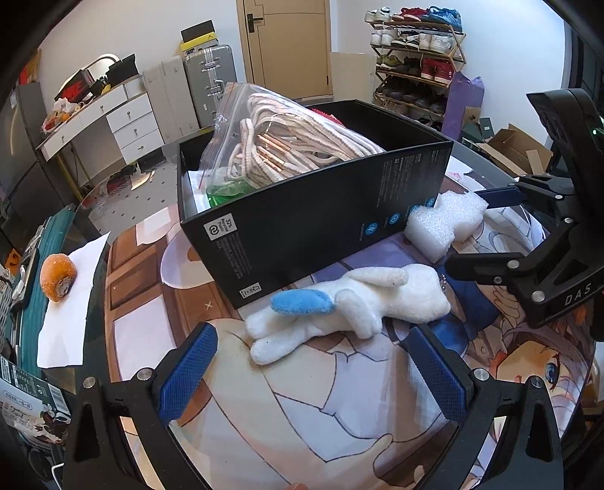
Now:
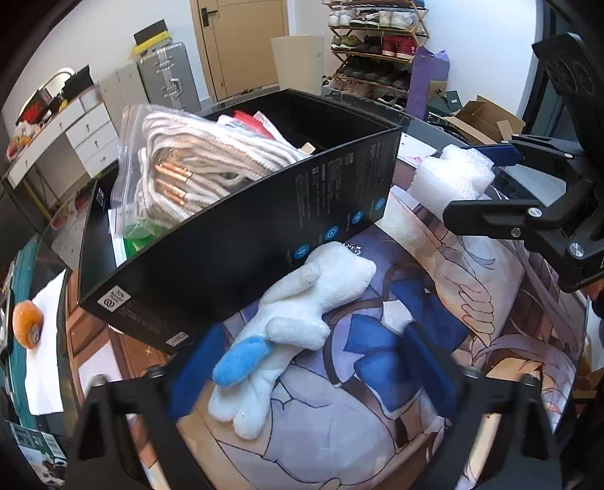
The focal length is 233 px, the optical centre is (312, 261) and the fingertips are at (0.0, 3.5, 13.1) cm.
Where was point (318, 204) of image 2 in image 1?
[392, 190]
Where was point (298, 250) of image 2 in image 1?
[369, 226]
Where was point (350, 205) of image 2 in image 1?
[411, 197]
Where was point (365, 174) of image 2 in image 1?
[425, 174]
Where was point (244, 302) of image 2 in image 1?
[315, 266]
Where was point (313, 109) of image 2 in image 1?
[378, 118]
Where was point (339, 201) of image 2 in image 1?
[406, 192]
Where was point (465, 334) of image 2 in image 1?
[496, 314]
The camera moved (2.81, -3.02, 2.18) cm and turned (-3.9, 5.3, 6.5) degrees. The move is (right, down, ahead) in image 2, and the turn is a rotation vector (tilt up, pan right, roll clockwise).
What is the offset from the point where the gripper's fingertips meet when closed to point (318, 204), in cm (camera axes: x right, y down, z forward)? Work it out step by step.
In image 1: (392, 190)
Lens distortion: too large to triangulate
Estimated depth ≈ 11.1 cm
Right of the camera = (x - centre x) · depth / focal length = (318 - 312) · 11.1 / 233 = 0.3 cm
Down from the camera = (y - centre y) · depth / focal length = (204 - 261) · 11.1 / 233 = -2.7 cm
Offset = (right, down, depth) - fingertips = (0.3, -2.7, 11.1) - (0.0, 3.5, 13.1) = (0.3, -6.2, -2.0) cm
Between the fingers? no
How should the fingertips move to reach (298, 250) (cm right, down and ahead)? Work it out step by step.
In image 1: (369, 226)
Lens distortion: small
Without the rotation = (369, 226) rotated by (3.9, -5.3, -6.5) degrees = (342, 205)
Shift in y = 205 - 250 = -45 px
Pixels from centre = 205 - 261 = -56 px
Depth = (focal length · move down - pixels from centre · move ahead) / shift = (233 · (-3.02) - (-56) · 2.18) / (-45) = (-703.66 - (-122.08)) / (-45) = -581.58 / (-45) = 12.9 cm
Right of the camera = (x - centre x) · depth / focal length = (298 - 312) · 12.9 / 233 = -0.8 cm
Down from the camera = (y - centre y) · depth / focal length = (250 - 261) · 12.9 / 233 = -0.6 cm
Offset = (right, down, depth) - fingertips = (-0.8, -0.6, 12.9) - (0.0, 3.5, 13.1) = (-0.8, -4.1, -0.2) cm
Between the fingers? no
